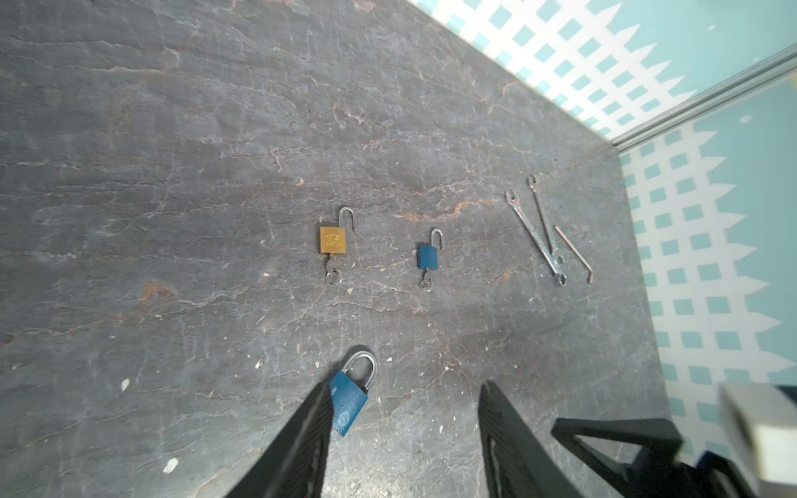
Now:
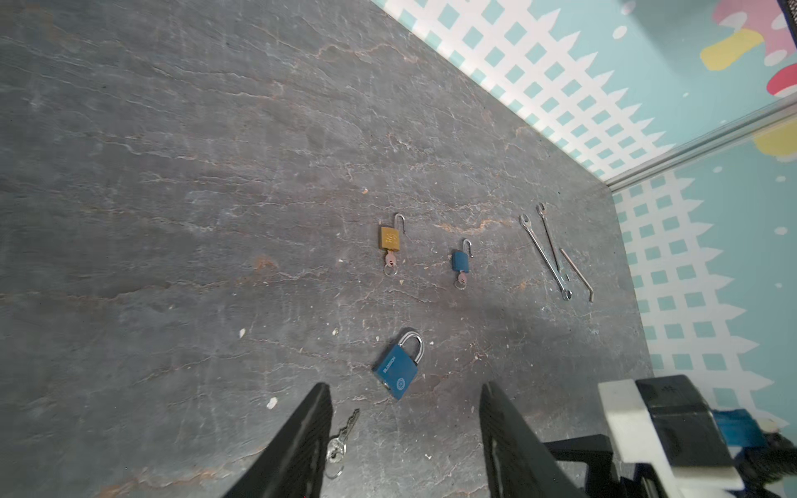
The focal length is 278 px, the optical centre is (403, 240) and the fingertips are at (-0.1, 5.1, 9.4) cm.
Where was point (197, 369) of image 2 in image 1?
[59, 440]
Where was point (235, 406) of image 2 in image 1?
[116, 479]
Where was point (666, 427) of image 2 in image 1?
out of view
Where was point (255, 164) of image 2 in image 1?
[139, 162]
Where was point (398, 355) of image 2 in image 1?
[340, 385]
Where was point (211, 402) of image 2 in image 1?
[80, 479]
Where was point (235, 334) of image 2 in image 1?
[114, 388]
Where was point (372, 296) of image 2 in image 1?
[311, 313]
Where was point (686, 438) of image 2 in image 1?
out of view
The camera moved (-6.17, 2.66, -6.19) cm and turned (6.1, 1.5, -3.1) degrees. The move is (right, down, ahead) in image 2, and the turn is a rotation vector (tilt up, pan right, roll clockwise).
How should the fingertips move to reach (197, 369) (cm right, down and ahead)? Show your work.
Same point in image 1: (59, 440)
Lens distortion: small
With the camera's turn undone = (59, 440) rotated by (-6.1, -1.5, 3.1) degrees = (-4, 475)
Shift in x = -4 − 197 = -201 px
Pixels from centre = -4 − 403 = -407 px
Depth = (focal length × move right − pixels from centre × move ahead) / shift = (278 × (-6.17) − (-407) × (-6.19)) / (-201) = (-1715.26 − 2519.33) / (-201) = -4234.59 / (-201) = 21.1 cm
Right of the camera ≈ -15.7 cm
Down from the camera ≈ 9.1 cm
From the fingertips = (right, down, depth) − fingertips = (-15.7, 9.1, 21.1) − (-0.1, 5.1, 9.4) = (-15.6, 4.0, 11.7) cm
Between the fingers? no
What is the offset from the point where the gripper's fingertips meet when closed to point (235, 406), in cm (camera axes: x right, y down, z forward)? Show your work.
Same point in image 1: (116, 479)
Lens distortion: small
With the camera's turn undone = (116, 479) rotated by (-6.1, -1.5, 3.1) degrees = (53, 526)
Shift in x = 53 − 235 = -182 px
Pixels from centre = 53 − 403 = -350 px
Depth = (focal length × move right − pixels from centre × move ahead) / shift = (278 × (-6.17) − (-350) × (-6.19)) / (-182) = (-1715.26 − 2166.5) / (-182) = -3881.76 / (-182) = 21.3 cm
Right of the camera ≈ -12.9 cm
Down from the camera ≈ 11.9 cm
From the fingertips = (right, down, depth) − fingertips = (-12.9, 11.9, 21.3) − (-0.1, 5.1, 9.4) = (-12.8, 6.8, 11.9) cm
Between the fingers? no
